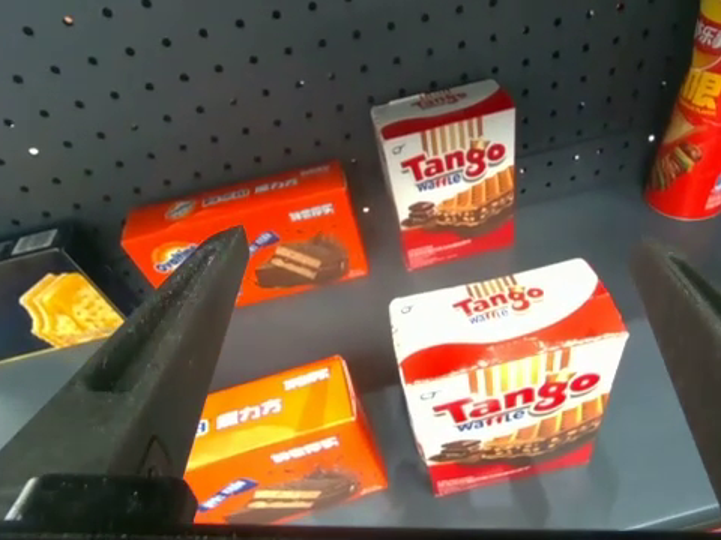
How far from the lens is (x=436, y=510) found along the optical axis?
295 millimetres

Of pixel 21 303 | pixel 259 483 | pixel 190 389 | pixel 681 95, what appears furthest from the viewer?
pixel 21 303

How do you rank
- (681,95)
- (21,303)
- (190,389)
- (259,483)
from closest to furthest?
1. (190,389)
2. (259,483)
3. (681,95)
4. (21,303)

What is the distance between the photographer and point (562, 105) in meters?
0.40

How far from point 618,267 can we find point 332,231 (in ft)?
0.78

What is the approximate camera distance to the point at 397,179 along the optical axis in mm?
369

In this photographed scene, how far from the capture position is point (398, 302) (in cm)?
23.4

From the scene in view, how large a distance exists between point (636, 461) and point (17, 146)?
467 mm

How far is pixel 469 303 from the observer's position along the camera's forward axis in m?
0.23

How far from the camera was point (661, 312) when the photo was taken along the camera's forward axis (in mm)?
105

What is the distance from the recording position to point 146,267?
15.80 inches

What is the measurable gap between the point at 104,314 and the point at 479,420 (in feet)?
1.13

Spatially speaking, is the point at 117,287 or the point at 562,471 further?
the point at 117,287

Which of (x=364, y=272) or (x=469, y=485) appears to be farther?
(x=364, y=272)

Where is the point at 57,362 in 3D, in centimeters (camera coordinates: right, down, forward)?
(-26.4, 8.1, 45.3)

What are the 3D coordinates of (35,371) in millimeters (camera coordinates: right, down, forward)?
(-281, 88, 450)

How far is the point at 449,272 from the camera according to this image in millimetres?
427

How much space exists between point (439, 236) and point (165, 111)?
0.748ft

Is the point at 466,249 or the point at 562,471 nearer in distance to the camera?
the point at 562,471

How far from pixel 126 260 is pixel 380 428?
10.68 inches

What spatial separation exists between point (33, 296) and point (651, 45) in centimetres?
53.0

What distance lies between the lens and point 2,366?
18.26 inches

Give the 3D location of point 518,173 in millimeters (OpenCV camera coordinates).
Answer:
(146, -88, 444)
